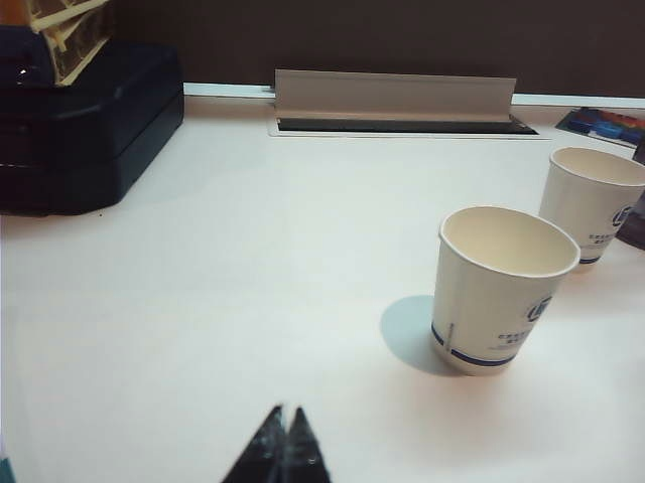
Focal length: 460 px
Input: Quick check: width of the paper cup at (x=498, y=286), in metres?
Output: It measures about 0.066 metres.
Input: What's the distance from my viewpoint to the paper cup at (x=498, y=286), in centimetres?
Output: It's 23.4 centimetres away.
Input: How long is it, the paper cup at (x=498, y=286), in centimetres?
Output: close to 10.2 centimetres
